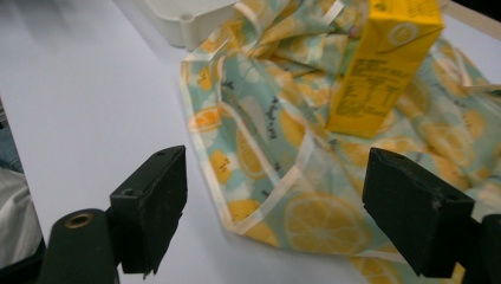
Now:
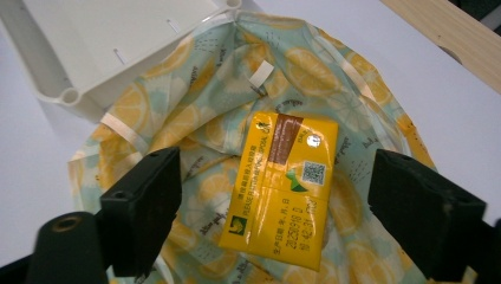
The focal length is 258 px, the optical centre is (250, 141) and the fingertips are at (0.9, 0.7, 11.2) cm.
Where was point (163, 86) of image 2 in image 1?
out of view
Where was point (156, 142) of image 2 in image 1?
[265, 36]
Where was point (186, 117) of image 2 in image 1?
[286, 23]
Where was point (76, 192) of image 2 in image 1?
[184, 86]
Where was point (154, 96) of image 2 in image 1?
out of view
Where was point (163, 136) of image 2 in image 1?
[271, 32]
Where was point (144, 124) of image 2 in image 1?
[262, 15]
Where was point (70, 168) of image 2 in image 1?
[180, 68]
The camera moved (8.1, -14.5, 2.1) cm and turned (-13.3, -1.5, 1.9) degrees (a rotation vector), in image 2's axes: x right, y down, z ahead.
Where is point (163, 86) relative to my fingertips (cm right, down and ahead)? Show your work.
Match in image 1: out of view, so can't triangulate
Estimated depth ≈ 17.2 cm
Right of the camera = (x − centre x) × depth ÷ focal length = (163 − 250) × 17.2 ÷ 258 = -5.8 cm
Down from the camera = (y − centre y) × depth ÷ focal length = (86 − 141) × 17.2 ÷ 258 = -3.7 cm
Offset = (right, down, depth) − fingertips = (-5.8, -3.7, 17.2) − (0.9, 0.7, 11.2) = (-6.7, -4.4, 6.0) cm
Between the fingers? no
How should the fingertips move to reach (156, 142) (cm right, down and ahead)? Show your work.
Match in image 1: (265, 36)
Lens distortion: small
With the camera's turn undone = (265, 36) rotated by (13.3, 1.5, -1.9) degrees = (269, -44)
Shift in y = -44 − 142 = -186 px
Pixels from centre = -44 − 141 = -185 px
Depth = (focal length × move down − pixels from centre × move ahead) ÷ shift = (258 × (-14.5) − (-185) × 2.1) ÷ (-186) = (-3741 − (-388.5)) ÷ (-186) = -3352.5 ÷ (-186) = 18.0 cm
Right of the camera = (x − centre x) × depth ÷ focal length = (156 − 250) × 18.0 ÷ 258 = -6.6 cm
Down from the camera = (y − centre y) × depth ÷ focal length = (142 − 141) × 18.0 ÷ 258 = 0.1 cm
Offset = (right, down, depth) − fingertips = (-6.6, 0.1, 18.0) − (0.9, 0.7, 11.2) = (-7.5, -0.6, 6.8) cm
Between the fingers? no
